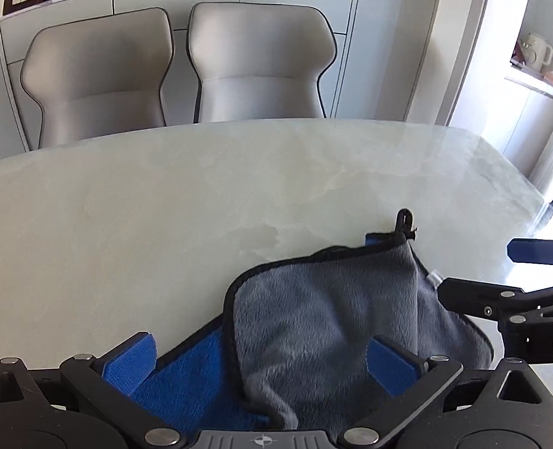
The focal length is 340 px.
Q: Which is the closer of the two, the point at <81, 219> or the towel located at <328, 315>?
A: the towel located at <328, 315>
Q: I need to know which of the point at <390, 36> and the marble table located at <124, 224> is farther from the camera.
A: the point at <390, 36>
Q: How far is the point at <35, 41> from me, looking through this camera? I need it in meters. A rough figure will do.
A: 0.68 m
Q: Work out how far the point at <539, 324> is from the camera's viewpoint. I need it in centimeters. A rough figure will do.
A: 9 cm
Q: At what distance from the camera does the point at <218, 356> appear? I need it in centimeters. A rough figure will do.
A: 23 cm
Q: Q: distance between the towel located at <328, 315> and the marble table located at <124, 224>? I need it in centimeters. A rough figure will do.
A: 22 cm
